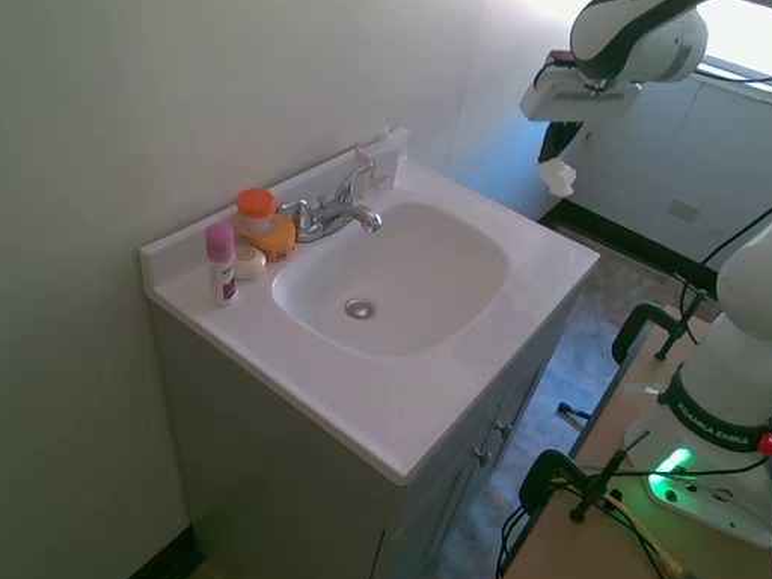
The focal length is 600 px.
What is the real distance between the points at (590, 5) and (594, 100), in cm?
22.1
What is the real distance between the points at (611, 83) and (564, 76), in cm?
7.1
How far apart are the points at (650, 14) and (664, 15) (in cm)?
1.4
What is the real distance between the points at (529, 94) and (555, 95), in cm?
3.9
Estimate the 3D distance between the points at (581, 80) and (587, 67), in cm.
14.8
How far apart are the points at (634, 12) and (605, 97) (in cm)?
26.3
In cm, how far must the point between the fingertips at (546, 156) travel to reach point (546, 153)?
1.8
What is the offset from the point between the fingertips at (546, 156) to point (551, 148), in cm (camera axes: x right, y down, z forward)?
0.0, -0.5, -2.9
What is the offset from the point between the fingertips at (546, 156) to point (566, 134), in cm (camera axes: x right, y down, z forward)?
2.0, -2.3, -4.6
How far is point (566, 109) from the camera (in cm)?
93.6
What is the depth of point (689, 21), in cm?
73.9
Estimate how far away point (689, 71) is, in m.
0.779
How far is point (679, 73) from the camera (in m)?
0.778
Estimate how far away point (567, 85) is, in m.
0.896
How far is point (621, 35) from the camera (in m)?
0.703
